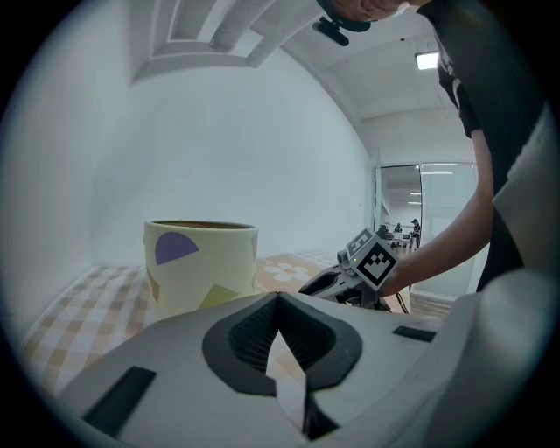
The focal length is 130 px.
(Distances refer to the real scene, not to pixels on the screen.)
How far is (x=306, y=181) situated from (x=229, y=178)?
518mm

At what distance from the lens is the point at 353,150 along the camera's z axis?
1.41 metres

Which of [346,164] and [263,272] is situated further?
[346,164]

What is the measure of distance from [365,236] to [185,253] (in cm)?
25.9

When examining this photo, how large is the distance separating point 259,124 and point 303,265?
2.413 ft

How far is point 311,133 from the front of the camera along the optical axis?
0.85m

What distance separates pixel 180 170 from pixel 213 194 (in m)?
0.16

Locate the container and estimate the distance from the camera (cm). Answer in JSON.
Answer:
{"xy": [202, 262], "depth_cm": 12.3}

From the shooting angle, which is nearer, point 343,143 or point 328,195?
point 328,195

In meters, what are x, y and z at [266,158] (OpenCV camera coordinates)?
(-0.067, -0.329, 0.627)

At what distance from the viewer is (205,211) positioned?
1.536 ft

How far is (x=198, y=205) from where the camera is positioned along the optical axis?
449mm

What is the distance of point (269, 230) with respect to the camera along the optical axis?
681 millimetres

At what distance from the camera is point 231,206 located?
538 millimetres

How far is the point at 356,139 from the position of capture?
1.52 m

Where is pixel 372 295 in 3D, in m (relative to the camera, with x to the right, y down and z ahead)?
(0.153, 0.119, 0.175)

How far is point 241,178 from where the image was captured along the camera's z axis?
55.6 cm
